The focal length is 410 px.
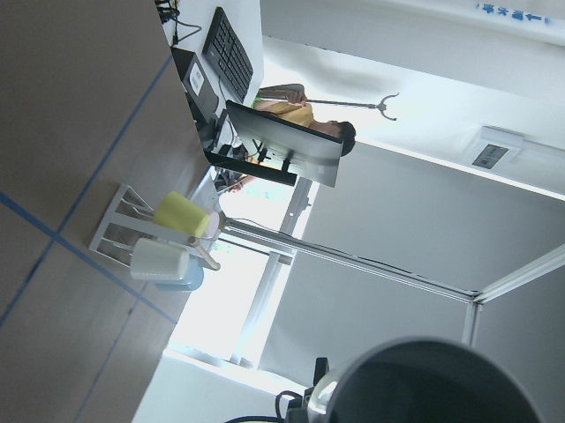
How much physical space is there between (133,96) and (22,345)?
431mm

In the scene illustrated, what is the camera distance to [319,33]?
2315mm

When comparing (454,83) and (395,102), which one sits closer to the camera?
(454,83)

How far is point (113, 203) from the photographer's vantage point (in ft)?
2.400

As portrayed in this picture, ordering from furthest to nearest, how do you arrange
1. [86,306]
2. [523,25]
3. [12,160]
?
[523,25], [86,306], [12,160]

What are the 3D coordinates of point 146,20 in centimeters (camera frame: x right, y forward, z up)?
(-22.5, 67.3, 31.8)

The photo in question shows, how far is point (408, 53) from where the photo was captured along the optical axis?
2241mm

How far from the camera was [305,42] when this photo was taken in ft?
7.553

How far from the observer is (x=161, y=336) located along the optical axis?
1.222 metres

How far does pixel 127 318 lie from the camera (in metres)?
0.948

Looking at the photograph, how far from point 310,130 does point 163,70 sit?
15.12 inches

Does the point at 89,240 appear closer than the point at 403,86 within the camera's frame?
Yes

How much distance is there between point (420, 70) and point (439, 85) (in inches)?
5.67

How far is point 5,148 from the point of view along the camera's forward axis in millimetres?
481

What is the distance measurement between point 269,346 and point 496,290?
154.8cm

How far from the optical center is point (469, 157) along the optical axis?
8.549 ft

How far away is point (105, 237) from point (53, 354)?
0.214m

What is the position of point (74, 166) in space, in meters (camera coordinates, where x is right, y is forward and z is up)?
(-0.309, 0.609, 0.071)

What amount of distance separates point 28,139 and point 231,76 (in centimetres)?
92.8

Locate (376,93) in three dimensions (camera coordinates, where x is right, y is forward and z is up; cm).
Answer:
(56.3, 247.1, 72.4)

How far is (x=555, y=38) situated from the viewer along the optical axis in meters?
2.155

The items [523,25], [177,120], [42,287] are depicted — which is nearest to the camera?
[42,287]

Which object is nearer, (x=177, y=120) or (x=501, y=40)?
(x=177, y=120)
